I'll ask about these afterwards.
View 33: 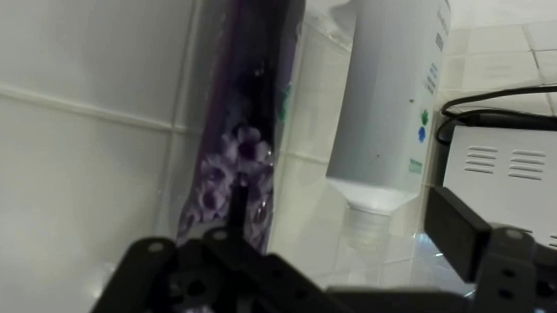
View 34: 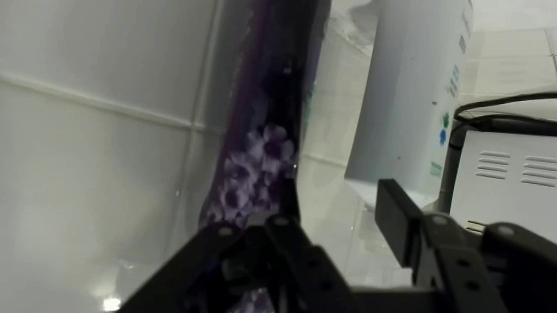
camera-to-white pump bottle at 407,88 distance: 22.2 centimetres
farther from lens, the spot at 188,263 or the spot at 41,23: the spot at 41,23
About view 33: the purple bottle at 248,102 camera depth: 16.2 centimetres
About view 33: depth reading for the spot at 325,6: 28.1 centimetres
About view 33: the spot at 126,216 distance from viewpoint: 20.9 centimetres
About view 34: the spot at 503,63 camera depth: 33.4 centimetres
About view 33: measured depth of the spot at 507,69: 35.3 centimetres
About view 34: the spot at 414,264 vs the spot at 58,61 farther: the spot at 58,61
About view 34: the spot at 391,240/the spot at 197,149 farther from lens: the spot at 197,149
